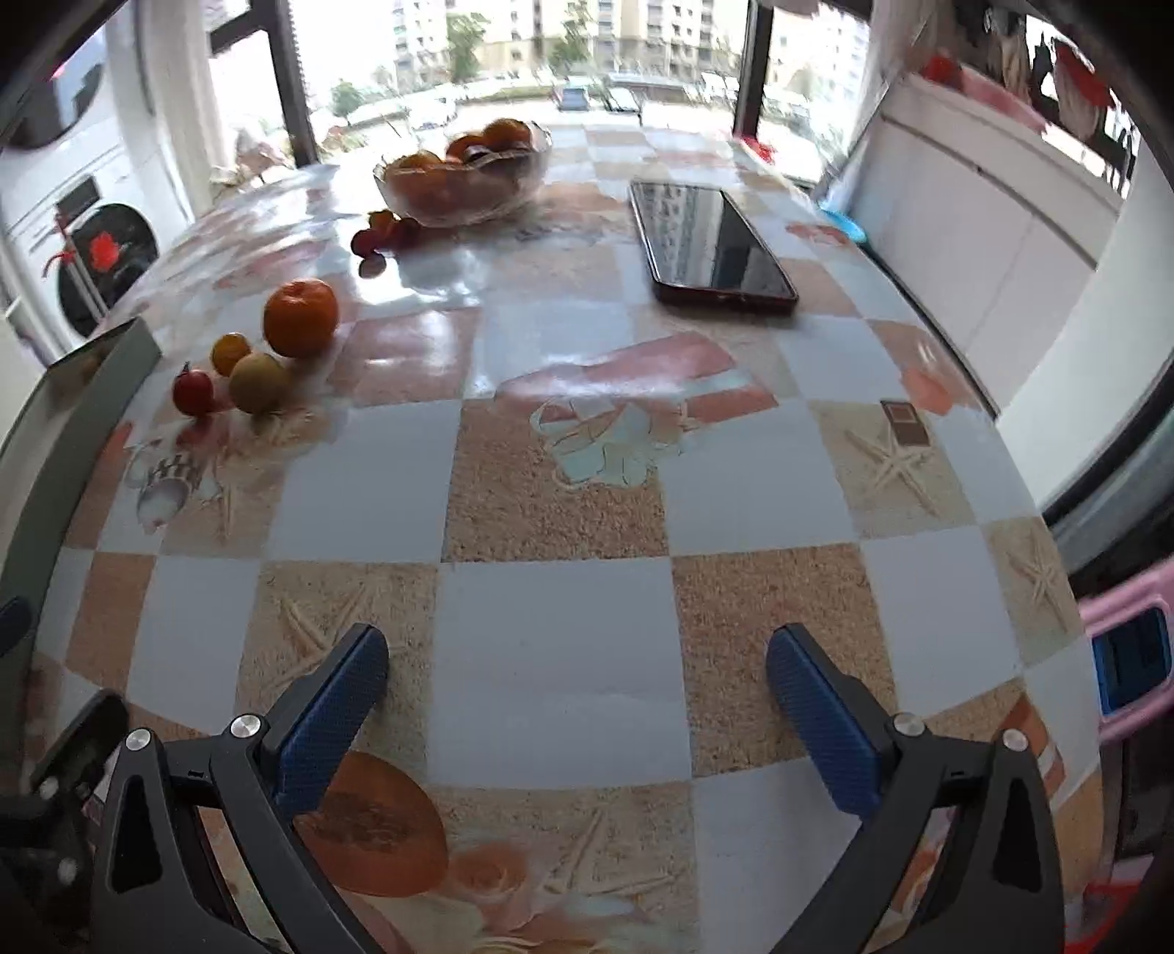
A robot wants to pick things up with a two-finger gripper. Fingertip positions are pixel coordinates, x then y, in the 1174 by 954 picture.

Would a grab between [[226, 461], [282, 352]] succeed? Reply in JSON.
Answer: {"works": false, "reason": "blocked"}

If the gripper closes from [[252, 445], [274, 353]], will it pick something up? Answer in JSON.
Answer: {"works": false, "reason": "blocked"}

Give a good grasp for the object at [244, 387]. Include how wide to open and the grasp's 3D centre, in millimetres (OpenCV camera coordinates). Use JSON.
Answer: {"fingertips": [[211, 423], [321, 365]], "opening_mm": 60, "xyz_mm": [-135, -47, 158]}

